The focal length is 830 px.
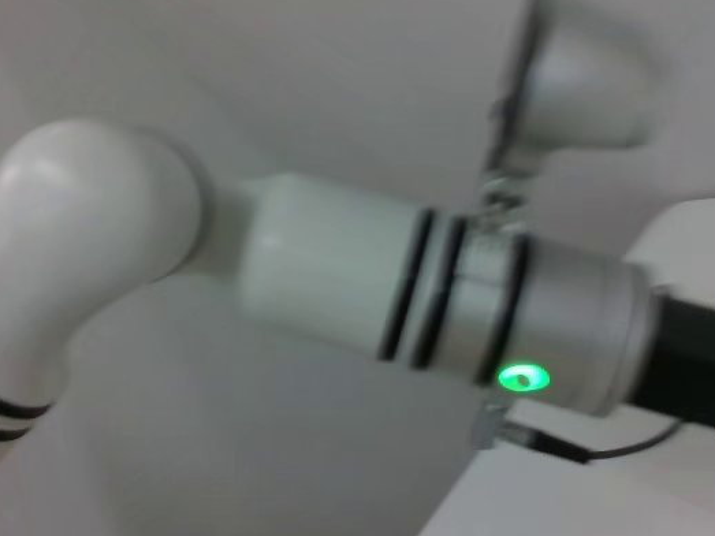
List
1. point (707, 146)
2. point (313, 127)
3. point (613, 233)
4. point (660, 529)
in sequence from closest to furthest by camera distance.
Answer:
1. point (660, 529)
2. point (707, 146)
3. point (613, 233)
4. point (313, 127)

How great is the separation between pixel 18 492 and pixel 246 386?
0.323m

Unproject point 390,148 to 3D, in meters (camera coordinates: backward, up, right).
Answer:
(-1.132, 0.164, 0.045)

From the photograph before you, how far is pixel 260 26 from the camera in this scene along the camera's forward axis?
106.2 cm

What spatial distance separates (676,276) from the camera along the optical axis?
725 millimetres

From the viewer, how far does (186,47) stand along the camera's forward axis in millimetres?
1130

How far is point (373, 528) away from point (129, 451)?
1.232ft

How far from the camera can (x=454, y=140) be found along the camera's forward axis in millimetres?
972

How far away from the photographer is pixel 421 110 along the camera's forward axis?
3.204ft

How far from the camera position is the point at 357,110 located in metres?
1.097

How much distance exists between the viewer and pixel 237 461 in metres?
1.184

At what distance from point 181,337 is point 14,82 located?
1.257 feet

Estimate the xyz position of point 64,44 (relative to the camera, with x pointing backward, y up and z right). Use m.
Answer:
(-1.064, 0.284, -0.371)

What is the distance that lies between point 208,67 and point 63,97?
0.651 feet

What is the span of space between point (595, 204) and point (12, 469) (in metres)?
0.808

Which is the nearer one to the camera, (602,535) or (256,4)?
(602,535)

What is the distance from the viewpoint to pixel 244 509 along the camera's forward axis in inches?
47.27

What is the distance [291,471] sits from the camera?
47.09 inches

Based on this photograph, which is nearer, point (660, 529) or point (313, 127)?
point (660, 529)

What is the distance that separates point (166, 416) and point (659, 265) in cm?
69.4

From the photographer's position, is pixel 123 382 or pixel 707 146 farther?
pixel 123 382

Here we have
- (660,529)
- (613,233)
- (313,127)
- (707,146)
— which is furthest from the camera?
(313,127)

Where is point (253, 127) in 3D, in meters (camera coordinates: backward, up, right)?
(-1.194, 0.202, -0.150)
